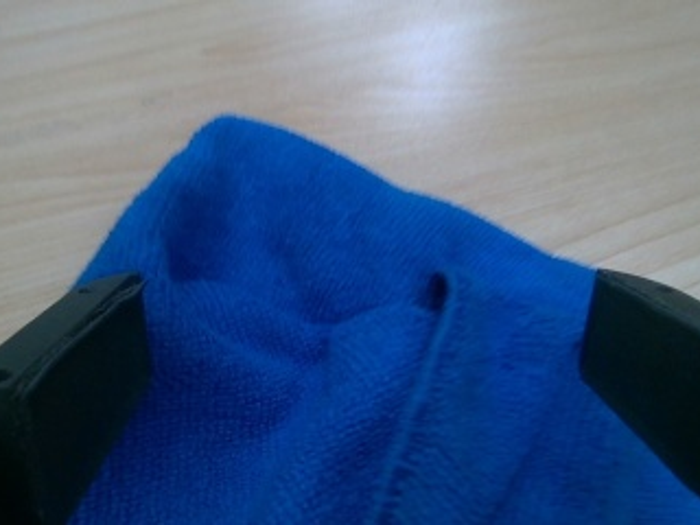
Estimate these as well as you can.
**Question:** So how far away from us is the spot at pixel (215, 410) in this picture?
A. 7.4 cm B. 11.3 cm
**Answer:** B

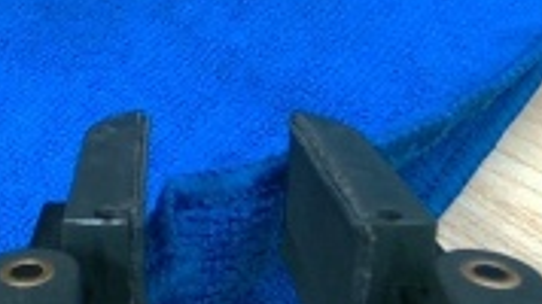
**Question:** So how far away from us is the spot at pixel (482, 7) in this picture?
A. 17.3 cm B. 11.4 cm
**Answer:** A

